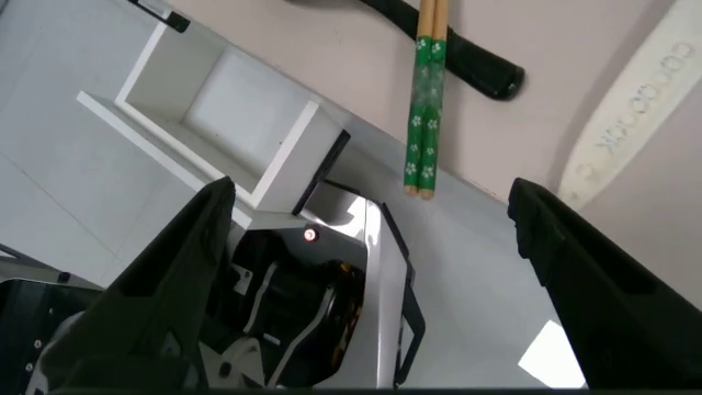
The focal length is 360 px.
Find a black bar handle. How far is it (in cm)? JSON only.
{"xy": [488, 71], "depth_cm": 17.8}
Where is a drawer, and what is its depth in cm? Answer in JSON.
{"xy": [223, 111], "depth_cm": 68.6}
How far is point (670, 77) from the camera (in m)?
0.16
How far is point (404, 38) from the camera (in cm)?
19.5
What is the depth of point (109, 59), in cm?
119.5
